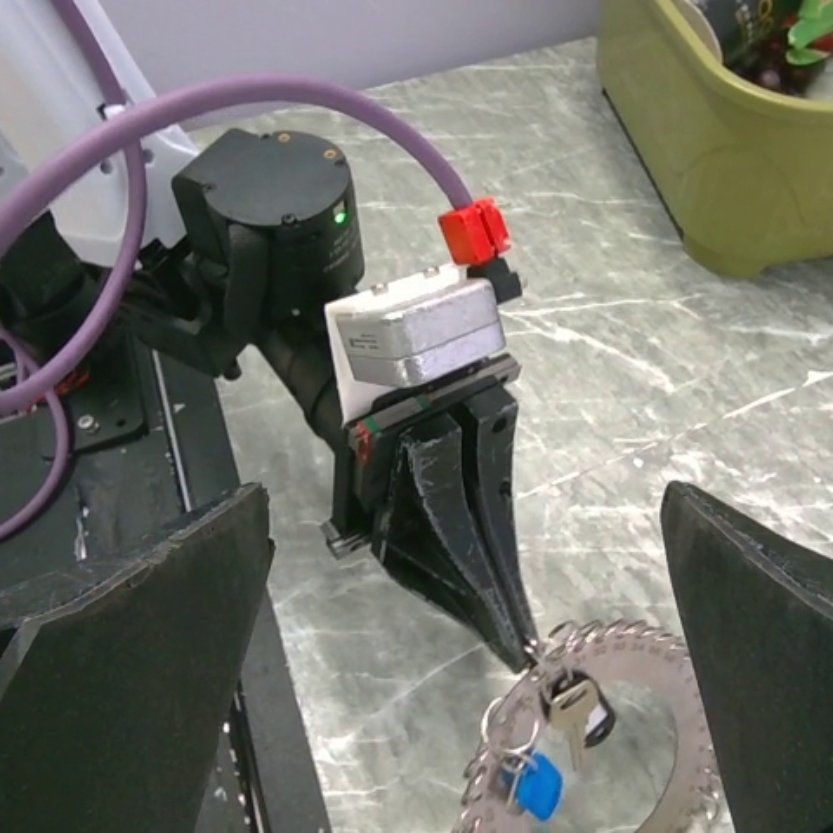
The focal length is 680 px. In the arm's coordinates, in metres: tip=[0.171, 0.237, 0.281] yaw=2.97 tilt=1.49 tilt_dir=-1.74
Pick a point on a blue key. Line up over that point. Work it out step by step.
Blue key: pixel (538, 788)
Where the gripper would land: (485, 736)
Gap right in the picture ≈ 0.024 m
Gap up in the picture ≈ -0.034 m
Picture right, in the arm's axes = (cos(yaw), sin(yaw)) = (cos(2.97), sin(2.97)) = (-0.985, 0.171)
Picture up, in the arm's axes = (-sin(yaw), cos(yaw)) = (-0.171, -0.985)
Move = gap right × picture right + gap up × picture up = 0.024 × (-0.985, 0.171) + (-0.034) × (-0.171, -0.985) = (-0.018, 0.038) m
Goal = tip + move = (0.171, 0.237) + (-0.018, 0.038) = (0.153, 0.275) m
Length of the move = √((-0.018)² + 0.038²) = 0.042 m
Already lined up (within 0.02 m)? 0.042 ≥ 0.02, so no
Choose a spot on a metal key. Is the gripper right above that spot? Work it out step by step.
Metal key: pixel (570, 710)
Where the gripper would land: (485, 736)
Gap right in the picture ≈ 0.039 m
Gap up in the picture ≈ -0.006 m (as if seen from straight overhead; perspective puts the point's pixel above the landing spot)
Picture right, in the arm's axes = (cos(yaw), sin(yaw)) = (cos(2.97), sin(2.97)) = (-0.985, 0.171)
Picture up, in the arm's axes = (-sin(yaw), cos(yaw)) = (-0.171, -0.985)
Move = gap right × picture right + gap up × picture up = 0.039 × (-0.985, 0.171) + (-0.006) × (-0.171, -0.985) = (-0.037, 0.013) m
Goal = tip + move = (0.171, 0.237) + (-0.037, 0.013) = (0.134, 0.250) m
Length of the move = √((-0.037)² + 0.013²) = 0.039 m
Lined up (within 0.02 m)? 0.039 ≥ 0.02, so no
